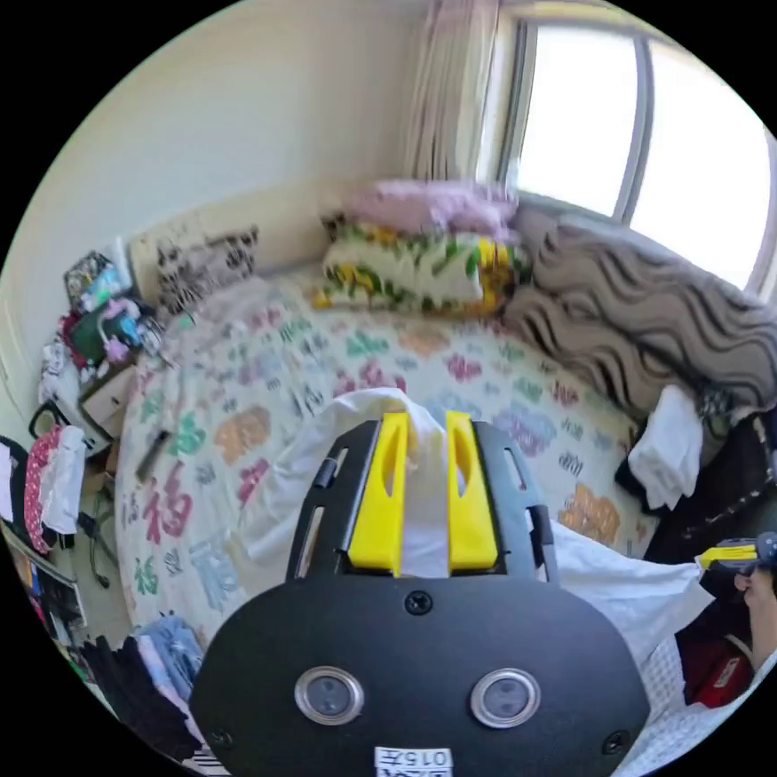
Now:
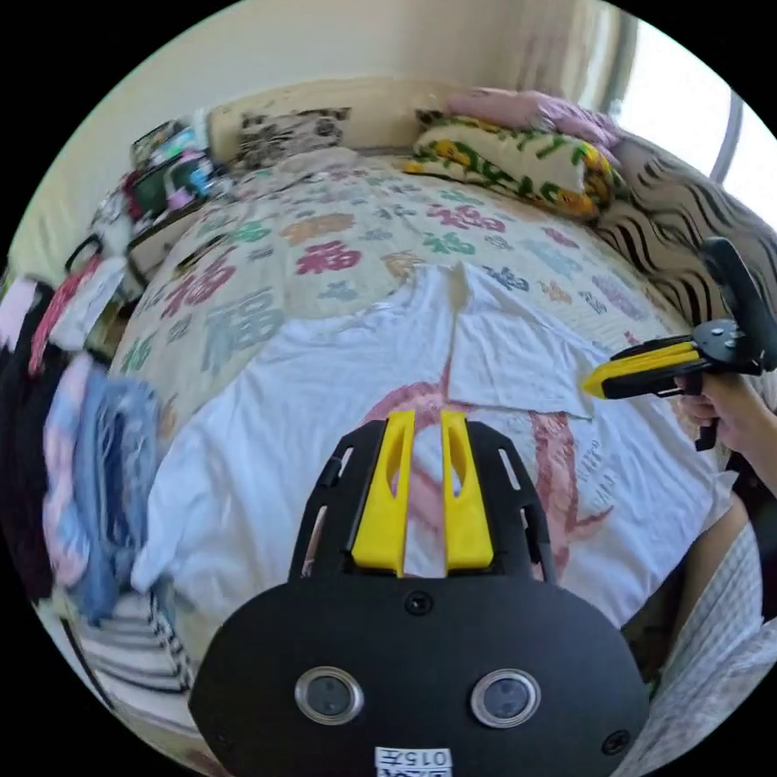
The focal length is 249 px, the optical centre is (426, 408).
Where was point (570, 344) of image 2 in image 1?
hidden
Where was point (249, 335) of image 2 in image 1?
[230, 578]
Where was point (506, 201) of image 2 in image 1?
[411, 325]
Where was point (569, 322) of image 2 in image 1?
hidden
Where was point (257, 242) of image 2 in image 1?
[197, 455]
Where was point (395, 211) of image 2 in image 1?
[305, 399]
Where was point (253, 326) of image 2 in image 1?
[230, 570]
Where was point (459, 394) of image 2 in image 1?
hidden
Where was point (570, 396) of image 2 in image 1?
hidden
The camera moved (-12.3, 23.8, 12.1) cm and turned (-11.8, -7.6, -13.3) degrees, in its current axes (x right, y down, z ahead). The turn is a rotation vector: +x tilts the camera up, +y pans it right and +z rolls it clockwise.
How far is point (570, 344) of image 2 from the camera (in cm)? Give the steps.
In image 1: hidden, so can't triangulate
Depth by eye ≈ 28.6 cm
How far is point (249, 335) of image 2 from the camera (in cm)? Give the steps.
In image 1: (230, 578)
Lens distortion: too large to triangulate
Depth by eye ≈ 26.0 cm
